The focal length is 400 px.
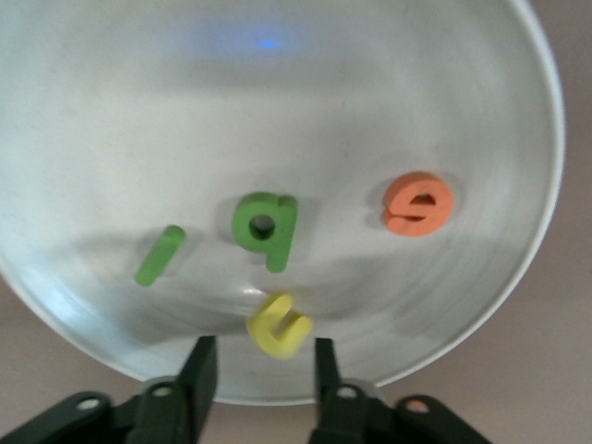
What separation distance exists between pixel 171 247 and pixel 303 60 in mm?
90

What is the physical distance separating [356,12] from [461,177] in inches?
2.78

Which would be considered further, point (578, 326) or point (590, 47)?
point (578, 326)

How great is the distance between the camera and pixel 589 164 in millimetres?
154

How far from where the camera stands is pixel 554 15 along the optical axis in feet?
0.414

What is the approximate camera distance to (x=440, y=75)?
0.130 metres

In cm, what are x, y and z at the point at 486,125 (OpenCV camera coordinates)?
(6.5, -3.3, 13.5)

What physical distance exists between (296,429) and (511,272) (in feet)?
0.541

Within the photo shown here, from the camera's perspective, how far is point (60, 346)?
0.676 feet

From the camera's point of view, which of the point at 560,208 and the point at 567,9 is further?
the point at 560,208

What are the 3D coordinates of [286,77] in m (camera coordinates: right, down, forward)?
(-0.003, -0.048, 0.132)

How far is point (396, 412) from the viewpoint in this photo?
10.9 cm

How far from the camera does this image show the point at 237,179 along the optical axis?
0.499 feet

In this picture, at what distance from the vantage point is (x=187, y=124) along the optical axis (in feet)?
0.460

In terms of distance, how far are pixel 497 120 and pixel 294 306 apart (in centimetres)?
11.3

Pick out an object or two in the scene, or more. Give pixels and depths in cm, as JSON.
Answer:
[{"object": "plate", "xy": [270, 92], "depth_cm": 13.5}]

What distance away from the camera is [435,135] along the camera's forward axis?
143 mm

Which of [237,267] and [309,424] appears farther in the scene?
[309,424]
